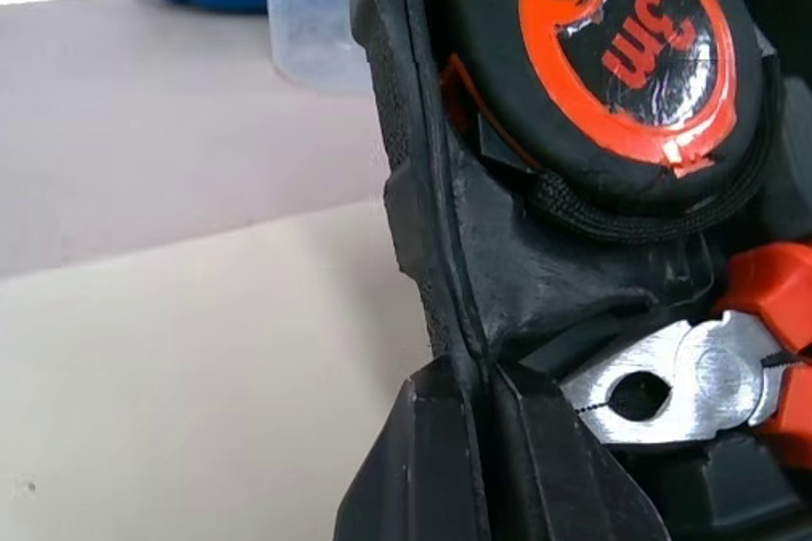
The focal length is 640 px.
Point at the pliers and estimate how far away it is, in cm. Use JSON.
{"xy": [743, 384], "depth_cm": 11.6}
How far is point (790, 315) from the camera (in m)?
0.119
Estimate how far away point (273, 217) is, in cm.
28.2
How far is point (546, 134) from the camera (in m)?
0.102
